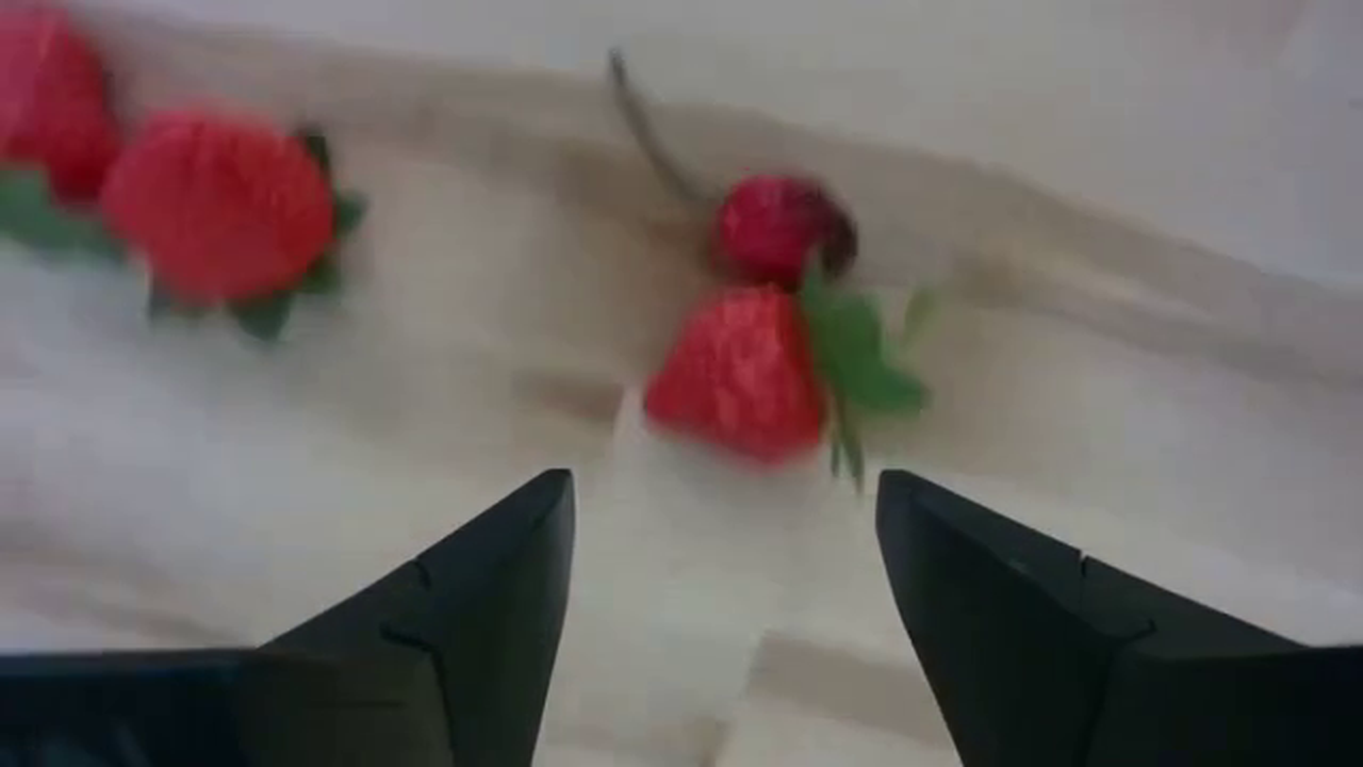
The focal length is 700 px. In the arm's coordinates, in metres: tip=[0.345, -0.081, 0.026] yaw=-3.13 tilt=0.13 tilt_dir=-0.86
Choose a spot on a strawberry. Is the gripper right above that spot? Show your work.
Strawberry: pixel (742, 373)
Spot straight below the gripper: (748, 467)
Gap right in the picture ~ -0.002 m
Gap up in the picture ~ 0.017 m
Picture right, in the arm's axes = (cos(yaw), sin(yaw)) = (cos(-3.13), sin(-3.13)) = (-1.000, -0.012)
Picture up, in the arm's axes = (-sin(yaw), cos(yaw)) = (0.012, -1.000)
Move = gap right * picture right + gap up * picture up = -0.002 * (-1.000, -0.012) + 0.017 * (0.012, -1.000) = (0.002, -0.017) m
Goal = tip + move = (0.345, -0.081) + (0.002, -0.017) = (0.347, -0.098) m
Length of the move = sqrt(0.002**2 + (-0.017)**2) = 0.017 m
Lined up (within 0.02 m)? 0.017 < 0.02, so yes
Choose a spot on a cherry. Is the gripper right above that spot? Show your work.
Cherry: pixel (778, 224)
Spot straight below the gripper: (748, 467)
Gap right in the picture ~ 0.003 m
Gap up in the picture ~ 0.041 m
Picture right, in the arm's axes = (cos(yaw), sin(yaw)) = (cos(-3.13), sin(-3.13)) = (-1.000, -0.012)
Picture up, in the arm's axes = (-sin(yaw), cos(yaw)) = (0.012, -1.000)
Move = gap right * picture right + gap up * picture up = 0.003 * (-1.000, -0.012) + 0.041 * (0.012, -1.000) = (-0.003, -0.041) m
Goal = tip + move = (0.345, -0.081) + (-0.003, -0.041) = (0.342, -0.122) m
Length of the move = sqrt((-0.003)**2 + (-0.041)**2) = 0.041 m
Lined up (within 0.02 m)? 0.041 >= 0.02, so no
